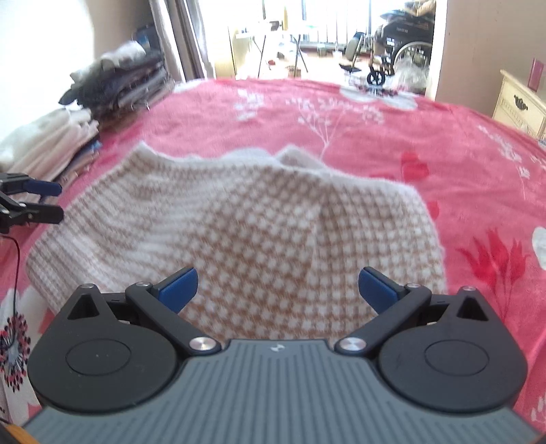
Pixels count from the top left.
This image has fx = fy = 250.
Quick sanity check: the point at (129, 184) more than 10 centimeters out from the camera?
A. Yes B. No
A
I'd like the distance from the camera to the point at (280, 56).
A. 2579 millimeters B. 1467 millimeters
A
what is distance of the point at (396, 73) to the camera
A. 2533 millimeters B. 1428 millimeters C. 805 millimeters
B
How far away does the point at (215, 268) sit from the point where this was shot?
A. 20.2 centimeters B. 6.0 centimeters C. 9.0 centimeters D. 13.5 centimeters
A
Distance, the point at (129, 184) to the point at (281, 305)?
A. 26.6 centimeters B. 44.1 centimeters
A
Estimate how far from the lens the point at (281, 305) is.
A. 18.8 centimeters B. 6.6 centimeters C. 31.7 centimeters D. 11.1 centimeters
A
